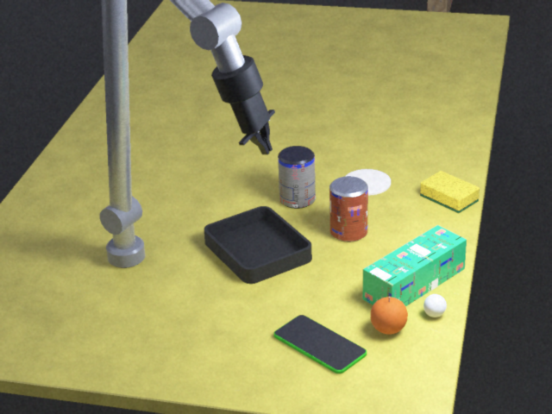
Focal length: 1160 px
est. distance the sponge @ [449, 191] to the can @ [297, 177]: 1.0 ft
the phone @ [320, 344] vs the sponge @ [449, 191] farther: the sponge
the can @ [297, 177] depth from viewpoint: 7.6 ft
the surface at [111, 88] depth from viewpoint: 6.5 ft
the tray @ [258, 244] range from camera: 7.4 ft
